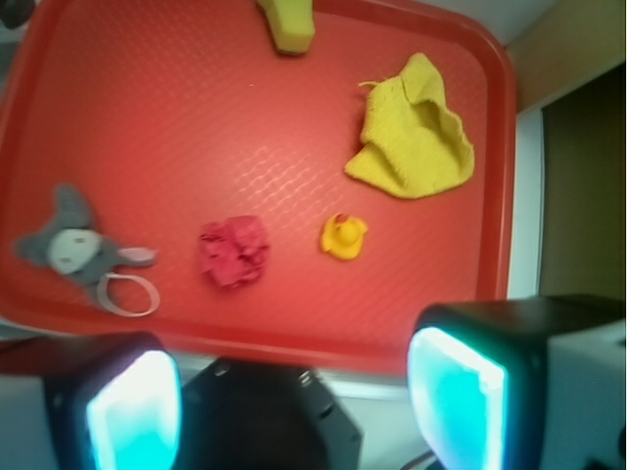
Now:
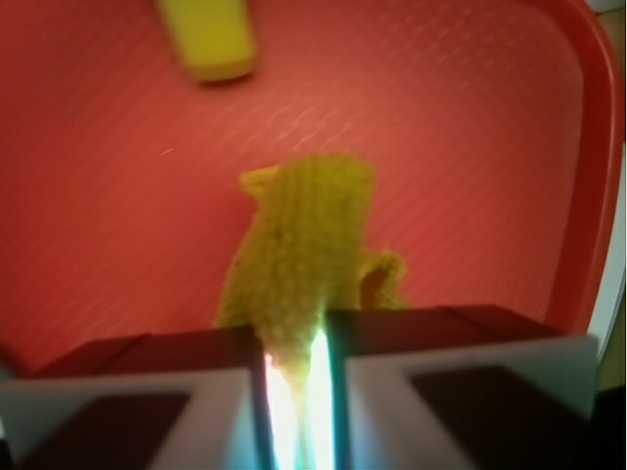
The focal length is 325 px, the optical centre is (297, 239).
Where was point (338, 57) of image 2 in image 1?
[350, 53]
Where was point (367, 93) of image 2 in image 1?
[365, 72]
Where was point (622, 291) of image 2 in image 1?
[543, 223]
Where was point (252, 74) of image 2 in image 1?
[306, 55]
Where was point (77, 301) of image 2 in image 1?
[168, 169]
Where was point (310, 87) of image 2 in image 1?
[335, 65]
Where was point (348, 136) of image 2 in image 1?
[354, 92]
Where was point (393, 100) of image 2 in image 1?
[379, 77]
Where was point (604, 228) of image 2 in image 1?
[510, 156]
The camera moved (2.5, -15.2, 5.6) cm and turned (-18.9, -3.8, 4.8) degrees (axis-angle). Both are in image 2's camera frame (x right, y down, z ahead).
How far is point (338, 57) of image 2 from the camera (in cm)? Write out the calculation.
Match in image 1: (350, 53)
Lens distortion: small
Corrected for the turn = (350, 53) rotated by (18.9, 3.8, -4.8) degrees = (367, -142)
Disparity in y = -142 − 57 = -199 px
Pixels from centre = -142 − 239 = -381 px
Depth = (focal length × move down − pixels from centre × move ahead) ÷ disparity = (325 × (-15.2) − (-381) × 5.6) ÷ (-199) = (-4940 − (-2133.6)) ÷ (-199) = -2806.4 ÷ (-199) = 14.1 cm
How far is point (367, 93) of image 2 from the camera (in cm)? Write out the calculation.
Match in image 1: (365, 72)
Lens distortion: small
Corrected for the turn = (365, 72) rotated by (18.9, 3.8, -4.8) degrees = (387, -113)
Disparity in y = -113 − 93 = -206 px
Pixels from centre = -113 − 239 = -352 px
Depth = (focal length × move down − pixels from centre × move ahead) ÷ disparity = (325 × (-15.2) − (-352) × 5.6) ÷ (-206) = (-4940 − (-1971.2)) ÷ (-206) = -2968.8 ÷ (-206) = 14.4 cm
